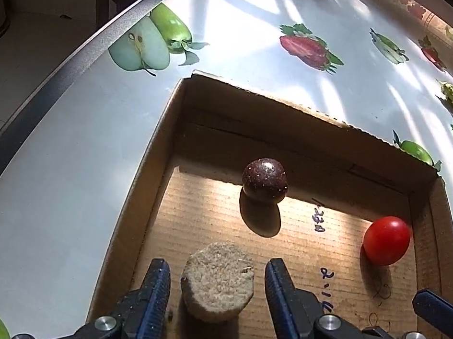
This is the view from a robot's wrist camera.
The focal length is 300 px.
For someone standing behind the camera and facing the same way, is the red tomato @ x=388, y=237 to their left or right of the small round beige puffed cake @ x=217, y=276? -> right
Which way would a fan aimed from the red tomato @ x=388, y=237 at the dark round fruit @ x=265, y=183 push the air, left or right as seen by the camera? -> left
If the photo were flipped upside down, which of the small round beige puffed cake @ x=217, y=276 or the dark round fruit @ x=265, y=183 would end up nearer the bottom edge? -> the dark round fruit
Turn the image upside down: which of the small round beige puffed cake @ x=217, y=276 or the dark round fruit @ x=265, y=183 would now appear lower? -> the dark round fruit
